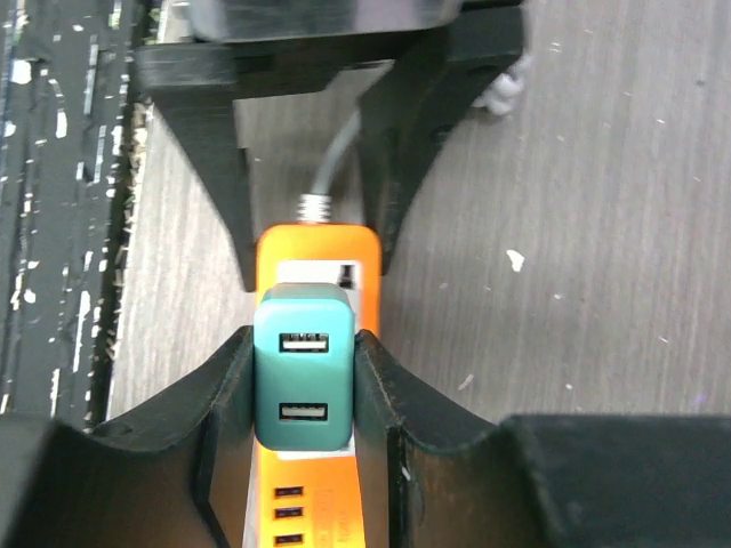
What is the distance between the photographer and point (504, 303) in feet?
0.82

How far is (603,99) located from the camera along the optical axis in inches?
9.99

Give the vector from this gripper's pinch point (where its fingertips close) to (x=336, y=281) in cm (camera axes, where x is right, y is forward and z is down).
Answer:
(0.7, 4.8, -1.7)

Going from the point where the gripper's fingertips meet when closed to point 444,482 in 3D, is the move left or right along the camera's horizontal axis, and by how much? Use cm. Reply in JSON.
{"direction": "right", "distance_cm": 2.7}

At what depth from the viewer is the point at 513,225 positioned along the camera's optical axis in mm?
251

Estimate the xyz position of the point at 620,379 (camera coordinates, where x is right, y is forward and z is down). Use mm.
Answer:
(124, 255, 52)

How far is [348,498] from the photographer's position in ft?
0.67

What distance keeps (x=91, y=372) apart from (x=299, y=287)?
16.2 cm

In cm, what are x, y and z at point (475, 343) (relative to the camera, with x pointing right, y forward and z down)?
(5.3, 25.0, 3.4)

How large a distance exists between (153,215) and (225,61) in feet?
0.48

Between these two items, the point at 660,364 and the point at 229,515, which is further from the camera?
the point at 660,364

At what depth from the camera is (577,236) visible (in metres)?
0.25

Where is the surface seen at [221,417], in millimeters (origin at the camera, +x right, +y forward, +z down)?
(-25, 81, 24)

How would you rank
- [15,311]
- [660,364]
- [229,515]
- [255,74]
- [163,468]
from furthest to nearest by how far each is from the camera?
[660,364], [15,311], [255,74], [229,515], [163,468]

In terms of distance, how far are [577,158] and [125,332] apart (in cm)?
24.0

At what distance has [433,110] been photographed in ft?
0.48

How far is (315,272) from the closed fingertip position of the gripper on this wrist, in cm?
4.9

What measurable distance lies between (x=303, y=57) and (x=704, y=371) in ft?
0.80

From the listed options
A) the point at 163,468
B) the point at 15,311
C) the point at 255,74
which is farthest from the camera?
the point at 15,311

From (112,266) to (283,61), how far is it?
6.00 inches

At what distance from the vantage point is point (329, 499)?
204mm

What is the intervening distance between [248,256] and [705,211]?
0.729 ft

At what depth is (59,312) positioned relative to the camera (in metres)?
0.23

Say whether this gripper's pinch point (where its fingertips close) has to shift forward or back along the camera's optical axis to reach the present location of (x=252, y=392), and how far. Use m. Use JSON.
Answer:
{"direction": "back", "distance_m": 0.027}

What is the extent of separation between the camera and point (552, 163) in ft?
0.83

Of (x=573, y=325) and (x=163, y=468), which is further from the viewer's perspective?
(x=573, y=325)
